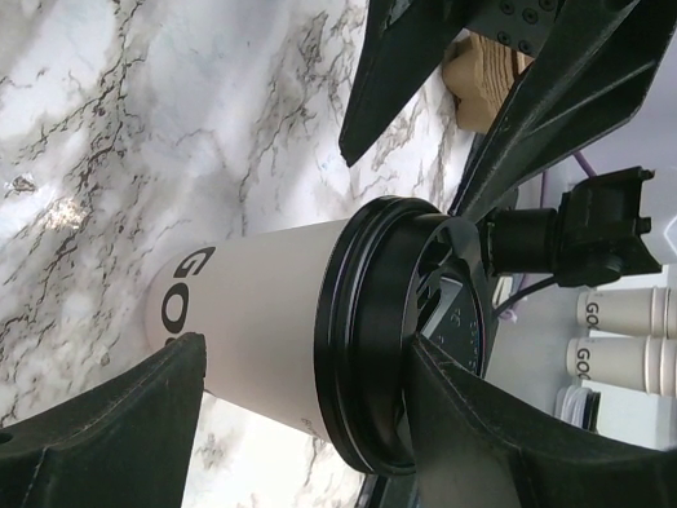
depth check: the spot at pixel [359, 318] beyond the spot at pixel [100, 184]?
Nope
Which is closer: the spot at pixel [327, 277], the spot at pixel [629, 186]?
The spot at pixel [327, 277]
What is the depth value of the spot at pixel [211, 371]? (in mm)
Approx. 172 mm
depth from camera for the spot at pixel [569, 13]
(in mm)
Approx. 142 mm
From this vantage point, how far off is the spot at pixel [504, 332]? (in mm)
Approx. 564 mm
